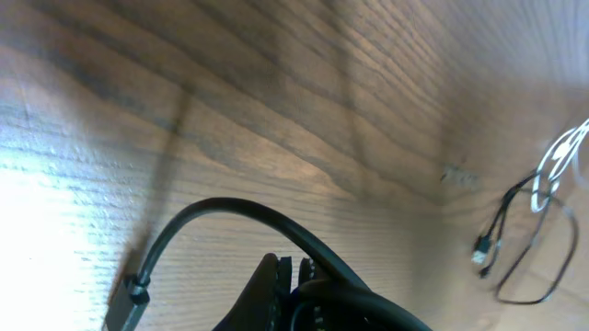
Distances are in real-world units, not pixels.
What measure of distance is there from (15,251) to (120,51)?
0.269ft

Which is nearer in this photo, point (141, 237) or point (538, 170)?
point (141, 237)

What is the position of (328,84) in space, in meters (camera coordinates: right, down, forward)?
(0.017, -0.044, 0.160)

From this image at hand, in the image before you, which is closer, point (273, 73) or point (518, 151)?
point (273, 73)

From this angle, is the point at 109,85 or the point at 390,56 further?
the point at 390,56

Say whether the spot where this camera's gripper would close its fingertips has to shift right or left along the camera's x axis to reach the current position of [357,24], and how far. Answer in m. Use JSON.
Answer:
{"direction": "right", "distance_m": 0.033}

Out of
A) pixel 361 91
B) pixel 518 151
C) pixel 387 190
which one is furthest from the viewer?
pixel 518 151

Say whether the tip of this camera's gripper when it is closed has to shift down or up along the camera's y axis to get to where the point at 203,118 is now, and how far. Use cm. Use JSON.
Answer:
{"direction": "up", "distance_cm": 5.4}

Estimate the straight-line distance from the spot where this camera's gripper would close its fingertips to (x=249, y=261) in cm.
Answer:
8.6

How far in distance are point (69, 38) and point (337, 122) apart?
12.5 centimetres

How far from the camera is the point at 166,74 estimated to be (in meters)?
0.115

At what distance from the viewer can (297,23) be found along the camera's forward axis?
0.452 feet

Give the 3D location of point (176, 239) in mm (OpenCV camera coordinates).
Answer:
(-57, 35, 142)

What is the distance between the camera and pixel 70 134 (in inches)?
4.10

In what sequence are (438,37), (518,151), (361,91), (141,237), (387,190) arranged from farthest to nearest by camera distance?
1. (518,151)
2. (387,190)
3. (438,37)
4. (361,91)
5. (141,237)

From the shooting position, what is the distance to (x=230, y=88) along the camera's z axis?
0.131 metres

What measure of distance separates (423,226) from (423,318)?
16.7 cm

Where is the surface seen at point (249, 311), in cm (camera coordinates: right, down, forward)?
(-1.0, 3.0, 6.1)

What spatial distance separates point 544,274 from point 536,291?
3.9 centimetres

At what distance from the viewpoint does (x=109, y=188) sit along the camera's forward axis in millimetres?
117

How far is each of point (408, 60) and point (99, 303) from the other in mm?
212

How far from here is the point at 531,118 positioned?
0.341 meters

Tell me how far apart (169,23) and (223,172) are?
66mm

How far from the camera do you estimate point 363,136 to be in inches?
7.50

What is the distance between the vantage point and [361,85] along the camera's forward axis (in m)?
0.174

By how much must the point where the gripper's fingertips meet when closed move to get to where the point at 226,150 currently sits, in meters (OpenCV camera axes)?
(-0.032, -0.041, 0.045)

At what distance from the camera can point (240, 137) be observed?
5.59 inches
